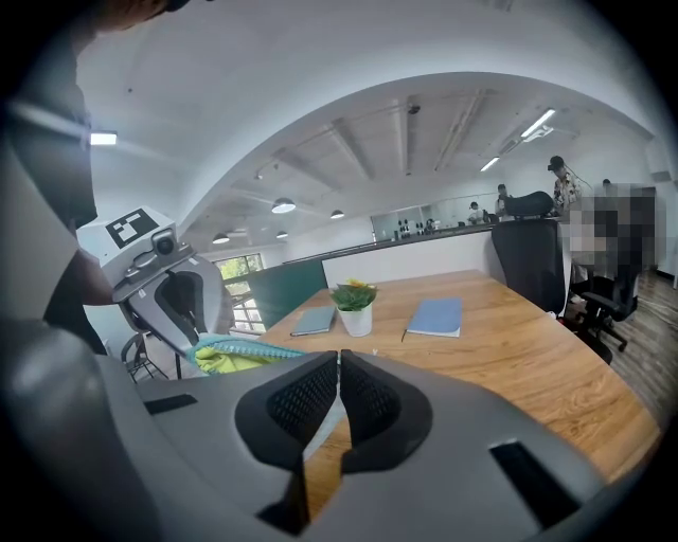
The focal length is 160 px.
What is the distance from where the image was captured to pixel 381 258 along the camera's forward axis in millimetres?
952

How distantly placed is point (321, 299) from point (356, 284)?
1.629 ft

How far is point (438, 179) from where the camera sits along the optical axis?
4.490 m

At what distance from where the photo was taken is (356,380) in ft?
0.274

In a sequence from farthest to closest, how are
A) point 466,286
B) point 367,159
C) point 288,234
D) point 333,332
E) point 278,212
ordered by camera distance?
point 288,234, point 367,159, point 278,212, point 466,286, point 333,332

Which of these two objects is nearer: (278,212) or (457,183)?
(278,212)

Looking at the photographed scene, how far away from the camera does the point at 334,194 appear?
5.397 metres

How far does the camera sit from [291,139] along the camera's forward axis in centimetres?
121.0

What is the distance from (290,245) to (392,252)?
19.330 feet

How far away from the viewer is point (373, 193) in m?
5.169

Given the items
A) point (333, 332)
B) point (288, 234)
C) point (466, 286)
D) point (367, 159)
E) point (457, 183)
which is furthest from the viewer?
point (288, 234)

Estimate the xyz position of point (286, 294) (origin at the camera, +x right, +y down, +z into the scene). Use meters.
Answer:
(-0.415, 0.177, 1.201)

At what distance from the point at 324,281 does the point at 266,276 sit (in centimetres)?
49.8

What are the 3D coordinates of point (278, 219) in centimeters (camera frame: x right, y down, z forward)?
(-222.8, -189.0, 539.6)

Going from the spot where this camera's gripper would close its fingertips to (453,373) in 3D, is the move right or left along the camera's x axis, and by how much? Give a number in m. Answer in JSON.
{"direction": "right", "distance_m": 0.233}

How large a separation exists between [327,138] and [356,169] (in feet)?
5.474

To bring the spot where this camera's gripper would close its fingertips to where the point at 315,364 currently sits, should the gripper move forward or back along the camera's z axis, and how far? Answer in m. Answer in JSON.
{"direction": "back", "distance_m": 0.020}

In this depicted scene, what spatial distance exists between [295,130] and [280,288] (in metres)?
1.382

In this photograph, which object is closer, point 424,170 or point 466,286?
point 466,286

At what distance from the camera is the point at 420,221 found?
540.5 centimetres

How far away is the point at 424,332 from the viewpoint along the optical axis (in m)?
0.397

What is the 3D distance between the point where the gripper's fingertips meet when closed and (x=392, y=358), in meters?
0.314

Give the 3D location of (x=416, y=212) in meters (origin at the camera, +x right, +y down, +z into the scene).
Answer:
(2.821, -2.201, 5.350)

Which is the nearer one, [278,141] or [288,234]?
[278,141]

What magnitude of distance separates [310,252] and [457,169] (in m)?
6.100

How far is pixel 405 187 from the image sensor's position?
16.046ft

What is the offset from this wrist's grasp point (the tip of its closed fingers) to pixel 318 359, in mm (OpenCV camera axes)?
(-7, 3, -12)
